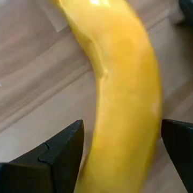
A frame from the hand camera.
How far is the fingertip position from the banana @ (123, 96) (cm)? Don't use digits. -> Three centimetres
